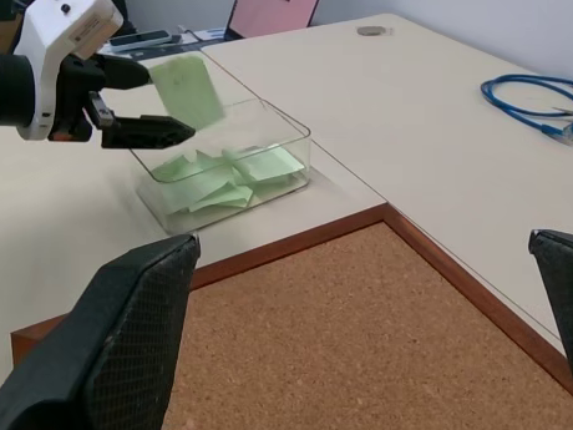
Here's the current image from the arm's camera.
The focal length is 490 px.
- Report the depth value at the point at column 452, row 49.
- Roughly 795 millimetres.
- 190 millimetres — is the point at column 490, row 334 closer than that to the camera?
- Nope.
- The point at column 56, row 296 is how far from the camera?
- Roughly 362 millimetres.
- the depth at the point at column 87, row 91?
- Roughly 343 millimetres.
